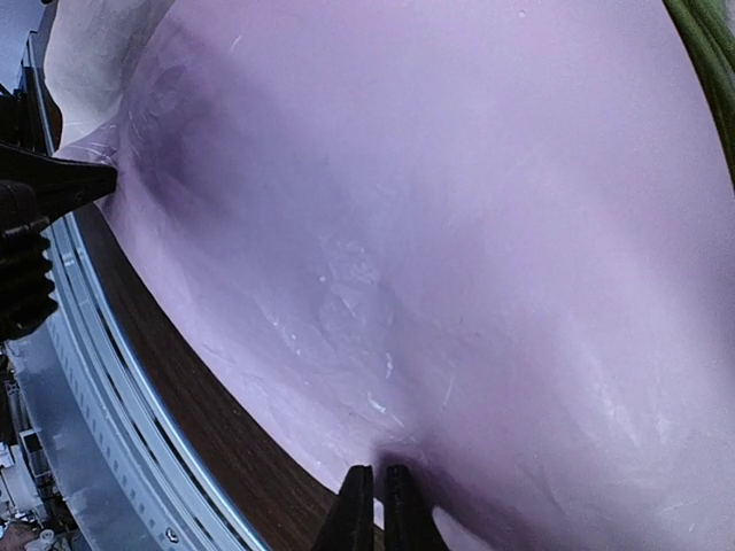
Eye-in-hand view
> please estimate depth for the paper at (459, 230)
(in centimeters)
7.7 centimeters.
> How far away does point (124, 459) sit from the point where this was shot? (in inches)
7.4 inches.
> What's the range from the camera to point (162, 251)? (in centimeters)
13.2 centimeters.
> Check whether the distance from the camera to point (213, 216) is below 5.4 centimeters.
No.
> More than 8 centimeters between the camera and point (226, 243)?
Yes.
